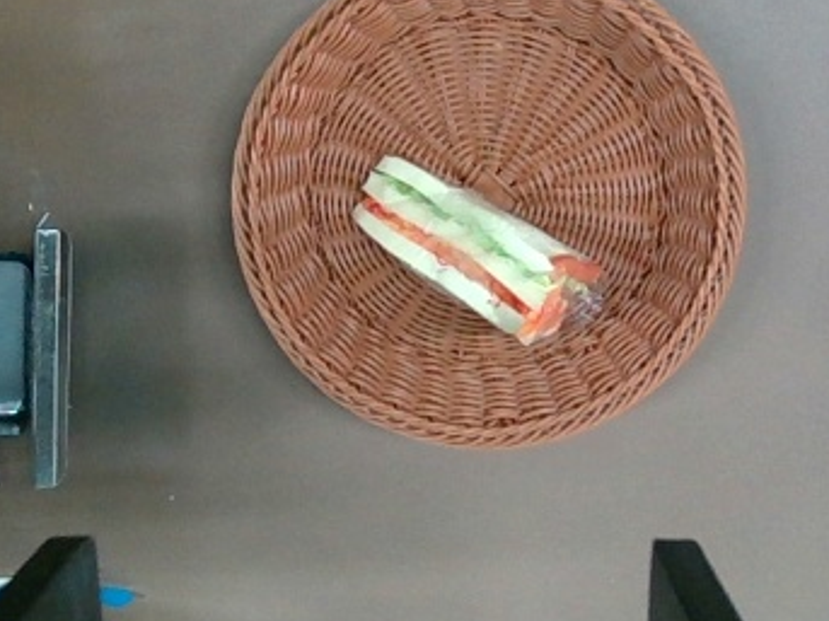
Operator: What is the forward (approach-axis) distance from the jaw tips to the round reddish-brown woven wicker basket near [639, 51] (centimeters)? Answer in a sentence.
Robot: The forward distance from the fingertips along the tool axis to the round reddish-brown woven wicker basket near [639, 51] is 39 centimeters.
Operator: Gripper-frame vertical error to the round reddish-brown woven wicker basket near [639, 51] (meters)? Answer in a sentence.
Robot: The TCP, moving up or down in the gripper's own frame to center on the round reddish-brown woven wicker basket near [639, 51], needs to go 0.10 meters up.
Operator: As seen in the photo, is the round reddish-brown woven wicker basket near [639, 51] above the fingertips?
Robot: Yes.
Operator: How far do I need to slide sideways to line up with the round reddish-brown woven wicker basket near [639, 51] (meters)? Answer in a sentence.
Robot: The lateral offset of the round reddish-brown woven wicker basket near [639, 51] from the gripper fingertips is 0.12 meters right.
